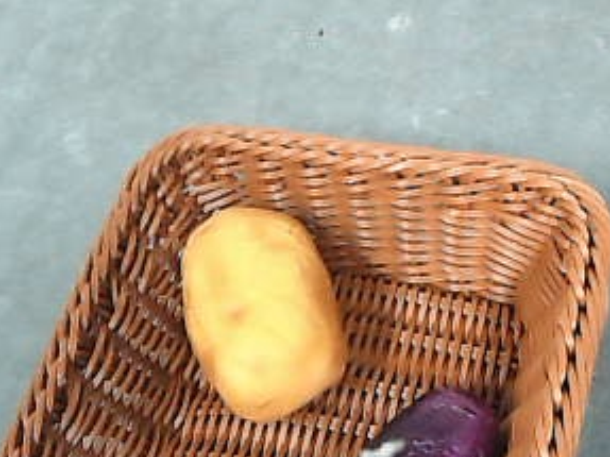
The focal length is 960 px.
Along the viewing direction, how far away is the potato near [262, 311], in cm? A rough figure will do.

34 cm

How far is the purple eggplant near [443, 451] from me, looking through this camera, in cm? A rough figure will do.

32 cm

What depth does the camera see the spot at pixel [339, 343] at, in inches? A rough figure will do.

14 in

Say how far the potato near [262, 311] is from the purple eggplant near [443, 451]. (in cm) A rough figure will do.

8 cm

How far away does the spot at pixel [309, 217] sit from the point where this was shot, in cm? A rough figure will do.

40 cm

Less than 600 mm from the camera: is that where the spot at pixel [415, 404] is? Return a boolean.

true

